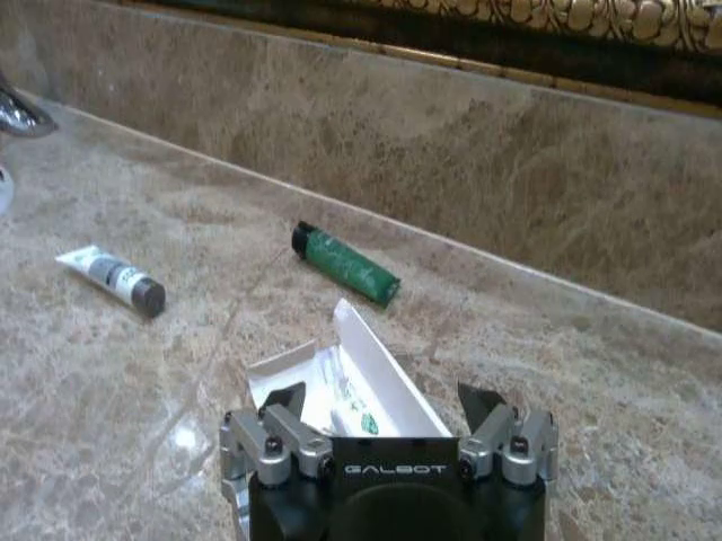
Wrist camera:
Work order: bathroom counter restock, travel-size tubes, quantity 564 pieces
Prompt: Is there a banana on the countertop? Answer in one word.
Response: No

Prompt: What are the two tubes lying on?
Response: The two tubes are lying on the stone countertop.

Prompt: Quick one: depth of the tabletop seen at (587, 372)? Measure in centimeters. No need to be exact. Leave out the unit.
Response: 27

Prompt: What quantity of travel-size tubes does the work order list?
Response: The work order lists 564 pieces.

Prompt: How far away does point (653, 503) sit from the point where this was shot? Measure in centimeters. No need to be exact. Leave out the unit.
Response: 21

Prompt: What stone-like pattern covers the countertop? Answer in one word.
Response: Marbled

